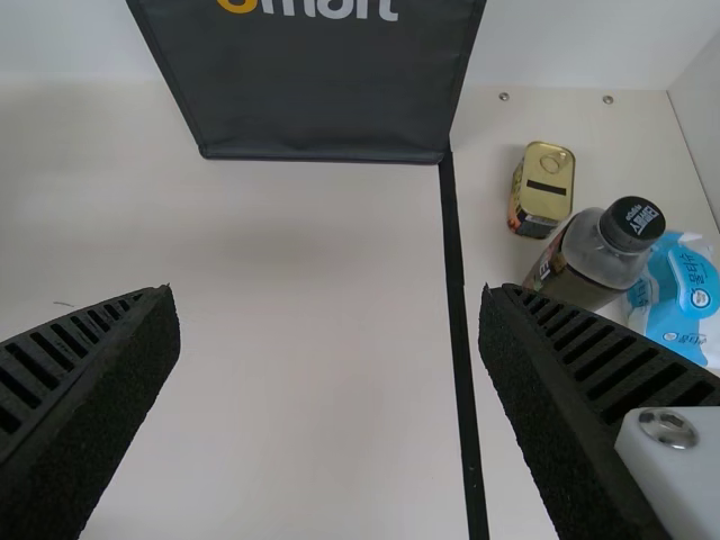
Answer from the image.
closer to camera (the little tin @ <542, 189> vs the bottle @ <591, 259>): the bottle
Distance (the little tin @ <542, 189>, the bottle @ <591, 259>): 14.8 cm
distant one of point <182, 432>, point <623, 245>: point <182, 432>
